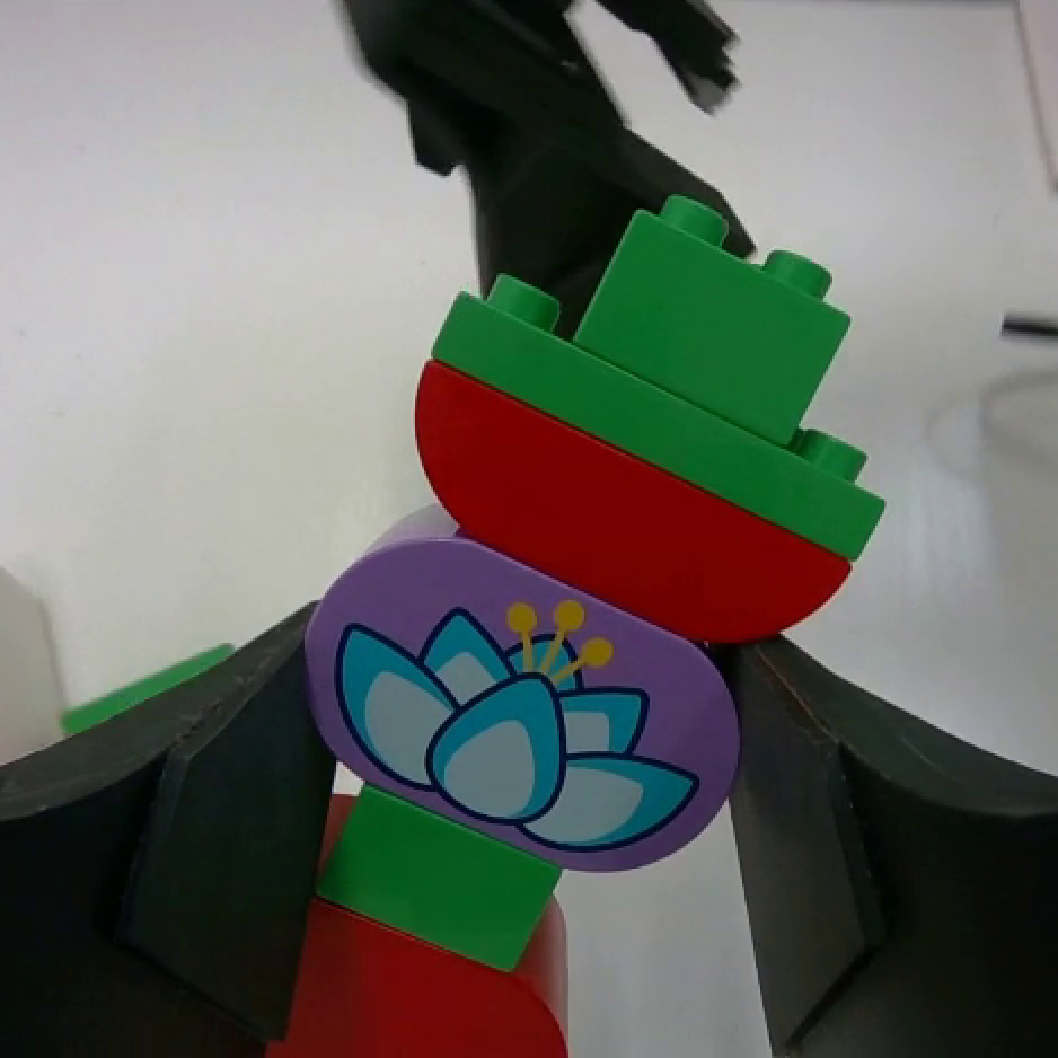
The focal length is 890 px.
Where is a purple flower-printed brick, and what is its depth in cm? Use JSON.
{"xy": [492, 695], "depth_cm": 12.1}
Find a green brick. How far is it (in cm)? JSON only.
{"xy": [407, 867], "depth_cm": 12.9}
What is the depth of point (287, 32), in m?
0.499
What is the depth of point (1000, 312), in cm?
40.1
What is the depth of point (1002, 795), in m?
0.067
